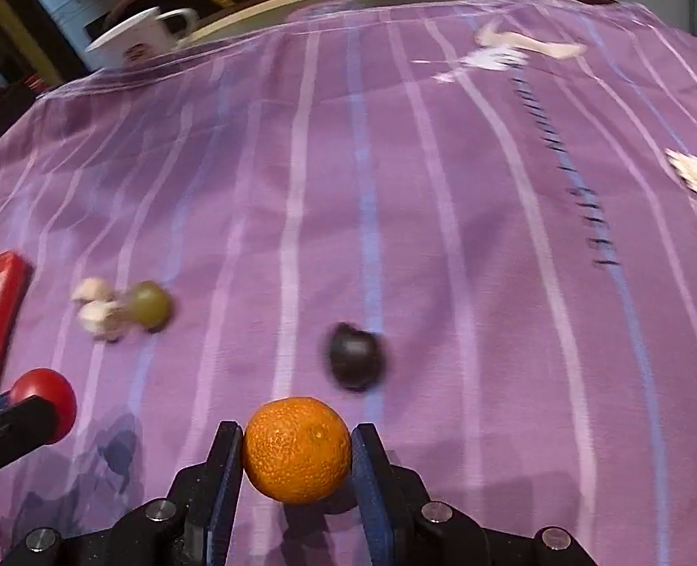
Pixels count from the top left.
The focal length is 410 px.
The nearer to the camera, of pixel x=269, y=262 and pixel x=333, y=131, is pixel x=269, y=262.
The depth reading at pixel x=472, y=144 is 23 centimetres.
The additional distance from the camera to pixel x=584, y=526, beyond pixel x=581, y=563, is 6 centimetres.
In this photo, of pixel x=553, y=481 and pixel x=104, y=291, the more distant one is pixel x=104, y=291.
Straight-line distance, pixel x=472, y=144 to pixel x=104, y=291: 25 centimetres.
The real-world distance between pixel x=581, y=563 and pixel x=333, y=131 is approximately 27 centimetres.
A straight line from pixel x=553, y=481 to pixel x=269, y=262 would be 18 centimetres long.
